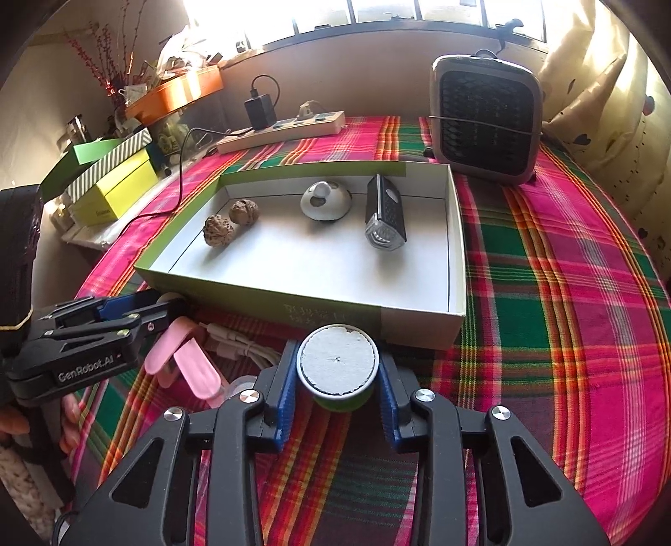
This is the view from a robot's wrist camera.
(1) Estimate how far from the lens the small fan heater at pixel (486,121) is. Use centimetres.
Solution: I'd say 17.4 cm.
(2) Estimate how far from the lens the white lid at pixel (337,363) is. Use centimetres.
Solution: I'd say 10.0 cm.
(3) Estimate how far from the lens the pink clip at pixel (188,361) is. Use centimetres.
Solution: I'd say 12.1 cm.
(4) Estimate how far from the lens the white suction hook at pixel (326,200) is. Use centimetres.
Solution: I'd say 20.2 cm.
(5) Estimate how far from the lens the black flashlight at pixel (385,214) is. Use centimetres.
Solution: I'd say 16.2 cm.
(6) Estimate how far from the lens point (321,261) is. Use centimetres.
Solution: I'd say 18.2 cm.
